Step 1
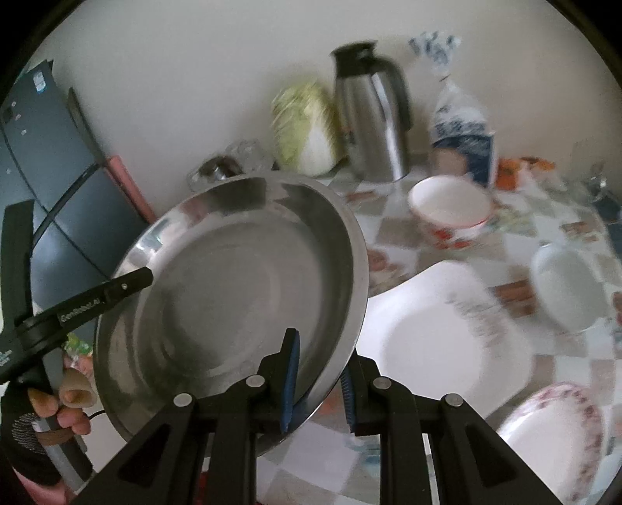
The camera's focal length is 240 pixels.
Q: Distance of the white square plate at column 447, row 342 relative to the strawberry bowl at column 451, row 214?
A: 208mm
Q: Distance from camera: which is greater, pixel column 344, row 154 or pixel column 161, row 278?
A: Pixel column 344, row 154
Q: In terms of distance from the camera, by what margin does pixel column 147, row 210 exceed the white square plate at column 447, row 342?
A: 1036mm
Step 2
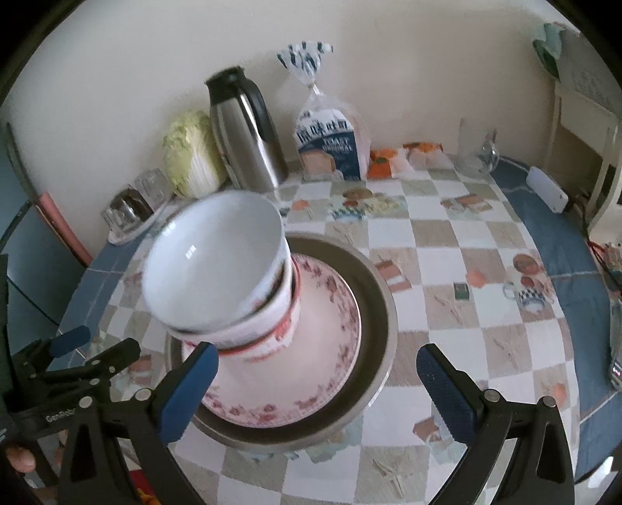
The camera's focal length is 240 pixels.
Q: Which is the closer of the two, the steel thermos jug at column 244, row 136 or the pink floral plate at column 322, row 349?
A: The pink floral plate
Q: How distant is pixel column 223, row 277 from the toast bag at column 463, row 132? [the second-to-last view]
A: 404mm
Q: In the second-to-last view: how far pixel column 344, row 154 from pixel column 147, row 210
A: 1398mm
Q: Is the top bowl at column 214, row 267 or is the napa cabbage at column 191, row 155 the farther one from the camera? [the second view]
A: The napa cabbage
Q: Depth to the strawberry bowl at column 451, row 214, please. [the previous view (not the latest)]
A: 317mm
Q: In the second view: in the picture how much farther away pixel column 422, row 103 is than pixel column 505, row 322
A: 179mm
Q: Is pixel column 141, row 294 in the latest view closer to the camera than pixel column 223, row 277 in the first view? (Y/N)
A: N
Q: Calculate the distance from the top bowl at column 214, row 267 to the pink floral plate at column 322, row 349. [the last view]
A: 123mm
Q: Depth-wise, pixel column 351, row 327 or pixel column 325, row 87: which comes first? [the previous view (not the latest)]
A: Pixel column 351, row 327
